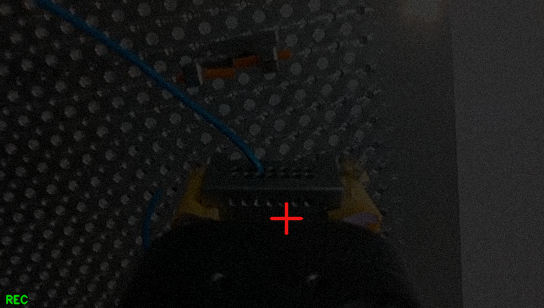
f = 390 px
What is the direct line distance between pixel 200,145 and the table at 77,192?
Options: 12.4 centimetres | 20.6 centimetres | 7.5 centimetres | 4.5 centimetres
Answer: 12.4 centimetres
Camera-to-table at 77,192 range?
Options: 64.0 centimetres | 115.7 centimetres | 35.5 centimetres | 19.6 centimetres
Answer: 35.5 centimetres
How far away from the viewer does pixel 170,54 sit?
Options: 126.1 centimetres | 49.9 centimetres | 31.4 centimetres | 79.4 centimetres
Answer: 31.4 centimetres
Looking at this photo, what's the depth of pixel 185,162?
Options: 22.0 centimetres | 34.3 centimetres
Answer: 34.3 centimetres
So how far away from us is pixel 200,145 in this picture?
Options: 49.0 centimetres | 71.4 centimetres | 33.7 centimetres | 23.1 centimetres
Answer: 33.7 centimetres
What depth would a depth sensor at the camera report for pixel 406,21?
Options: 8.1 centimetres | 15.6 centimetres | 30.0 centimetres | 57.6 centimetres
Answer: 30.0 centimetres
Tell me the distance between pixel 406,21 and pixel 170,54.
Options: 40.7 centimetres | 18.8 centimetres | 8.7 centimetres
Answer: 18.8 centimetres
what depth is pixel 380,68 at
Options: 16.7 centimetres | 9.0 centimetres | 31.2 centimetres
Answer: 31.2 centimetres
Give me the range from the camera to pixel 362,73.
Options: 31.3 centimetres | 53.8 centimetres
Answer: 31.3 centimetres
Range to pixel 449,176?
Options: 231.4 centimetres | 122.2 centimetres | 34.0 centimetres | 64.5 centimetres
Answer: 34.0 centimetres
